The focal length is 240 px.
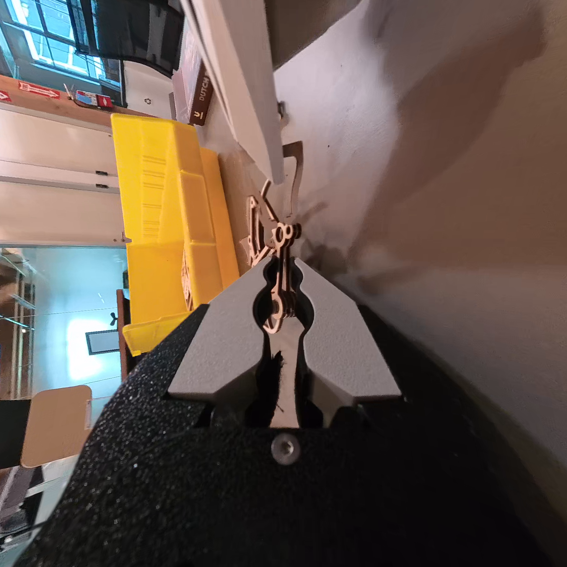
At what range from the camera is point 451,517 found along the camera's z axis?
1.62 inches

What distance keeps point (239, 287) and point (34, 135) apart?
5.41 meters

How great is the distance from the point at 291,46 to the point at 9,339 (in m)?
4.33

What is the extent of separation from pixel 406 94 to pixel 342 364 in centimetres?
10.3

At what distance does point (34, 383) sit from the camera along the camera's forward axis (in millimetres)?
2760

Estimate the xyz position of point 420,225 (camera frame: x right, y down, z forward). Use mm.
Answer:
(52, -22, 91)

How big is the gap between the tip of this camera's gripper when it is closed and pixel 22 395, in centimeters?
421.4

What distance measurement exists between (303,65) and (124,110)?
3794mm

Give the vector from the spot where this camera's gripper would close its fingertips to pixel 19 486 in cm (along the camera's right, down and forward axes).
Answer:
(-121.8, 95.2, 94.6)

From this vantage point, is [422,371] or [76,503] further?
[422,371]

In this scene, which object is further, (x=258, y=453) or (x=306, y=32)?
(x=306, y=32)

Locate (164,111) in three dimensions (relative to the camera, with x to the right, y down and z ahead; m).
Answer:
(-1.870, -2.694, 3.725)

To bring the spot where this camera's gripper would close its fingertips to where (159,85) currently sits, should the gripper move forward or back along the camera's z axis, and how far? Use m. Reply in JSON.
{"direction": "forward", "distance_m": 3.221}

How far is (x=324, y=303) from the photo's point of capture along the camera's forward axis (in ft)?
0.32

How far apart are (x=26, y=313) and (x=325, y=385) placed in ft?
14.11

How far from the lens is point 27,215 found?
10.411ft

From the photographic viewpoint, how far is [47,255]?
318.6 centimetres

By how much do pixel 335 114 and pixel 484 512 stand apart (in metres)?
0.15

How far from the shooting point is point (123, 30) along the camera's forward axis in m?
1.41

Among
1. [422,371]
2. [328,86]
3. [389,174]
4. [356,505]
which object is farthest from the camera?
[328,86]

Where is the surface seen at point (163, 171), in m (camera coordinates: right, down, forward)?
(-0.150, -0.140, 0.298)

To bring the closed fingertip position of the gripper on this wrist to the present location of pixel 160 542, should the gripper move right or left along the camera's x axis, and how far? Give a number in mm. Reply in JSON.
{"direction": "left", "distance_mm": 20}

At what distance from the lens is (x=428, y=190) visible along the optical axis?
0.09 m

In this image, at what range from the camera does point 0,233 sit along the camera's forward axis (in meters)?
2.99

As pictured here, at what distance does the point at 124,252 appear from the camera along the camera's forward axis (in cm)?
370.8

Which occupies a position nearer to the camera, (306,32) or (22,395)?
(306,32)

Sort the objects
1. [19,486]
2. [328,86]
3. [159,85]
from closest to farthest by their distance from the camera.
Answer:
1. [328,86]
2. [19,486]
3. [159,85]
